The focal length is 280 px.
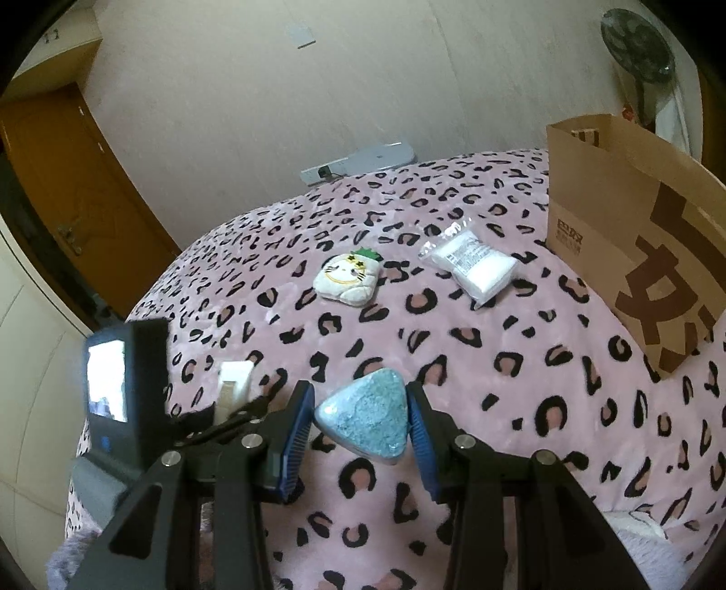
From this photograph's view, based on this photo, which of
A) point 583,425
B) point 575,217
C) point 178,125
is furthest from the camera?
point 178,125

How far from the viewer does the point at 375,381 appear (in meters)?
0.105

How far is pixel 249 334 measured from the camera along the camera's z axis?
36.0cm

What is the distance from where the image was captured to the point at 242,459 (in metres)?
0.068

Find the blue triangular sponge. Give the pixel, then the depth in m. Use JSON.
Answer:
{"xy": [365, 420], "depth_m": 0.097}

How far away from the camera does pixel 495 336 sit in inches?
9.71

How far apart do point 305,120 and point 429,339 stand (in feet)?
3.995

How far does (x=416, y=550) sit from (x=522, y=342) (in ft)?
0.666

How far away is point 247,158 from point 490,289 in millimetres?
1402

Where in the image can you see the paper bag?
(635, 254)

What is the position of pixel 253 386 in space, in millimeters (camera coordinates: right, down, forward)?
(-119, 84, 300)

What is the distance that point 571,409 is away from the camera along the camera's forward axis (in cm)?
17.2

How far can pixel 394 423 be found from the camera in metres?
0.099

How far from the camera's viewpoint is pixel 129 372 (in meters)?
0.099

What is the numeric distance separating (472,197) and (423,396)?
41.2 centimetres

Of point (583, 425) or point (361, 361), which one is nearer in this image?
point (583, 425)

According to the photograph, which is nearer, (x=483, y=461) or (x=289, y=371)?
(x=483, y=461)

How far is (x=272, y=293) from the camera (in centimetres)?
39.4

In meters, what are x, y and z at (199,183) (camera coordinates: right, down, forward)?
(-0.916, -0.759, 1.311)
